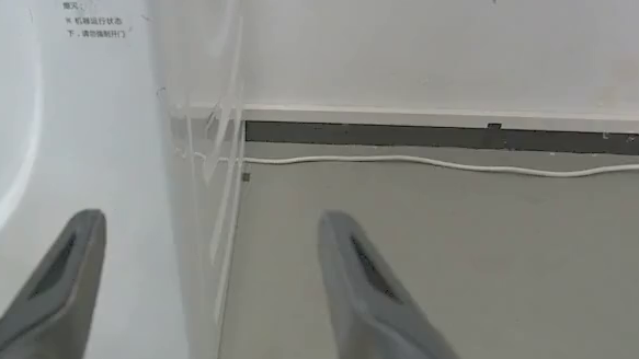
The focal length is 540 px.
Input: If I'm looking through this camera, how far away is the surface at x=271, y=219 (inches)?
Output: 31.2 inches
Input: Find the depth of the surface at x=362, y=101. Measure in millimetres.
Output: 884 millimetres
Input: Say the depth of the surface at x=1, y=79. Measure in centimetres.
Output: 27.8 centimetres
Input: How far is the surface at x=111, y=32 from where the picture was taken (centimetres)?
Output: 24.6 centimetres
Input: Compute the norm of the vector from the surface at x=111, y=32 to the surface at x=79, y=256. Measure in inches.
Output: 7.4 inches
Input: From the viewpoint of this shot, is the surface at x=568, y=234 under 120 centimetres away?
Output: yes
